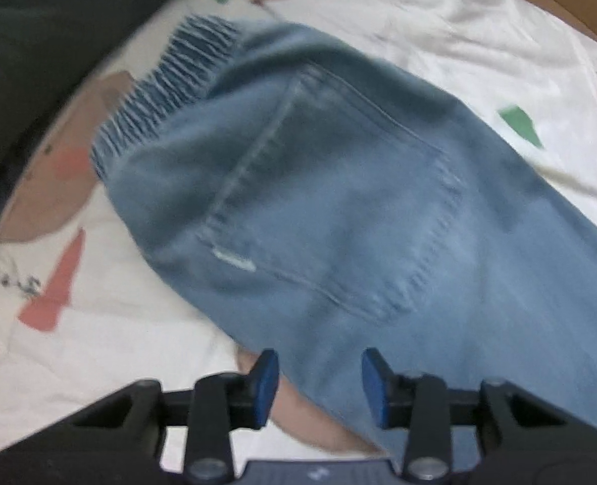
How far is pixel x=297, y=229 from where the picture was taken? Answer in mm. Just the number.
247
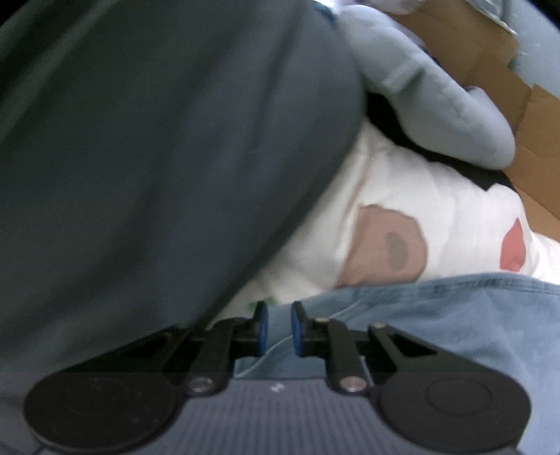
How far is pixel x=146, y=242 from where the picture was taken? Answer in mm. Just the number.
152
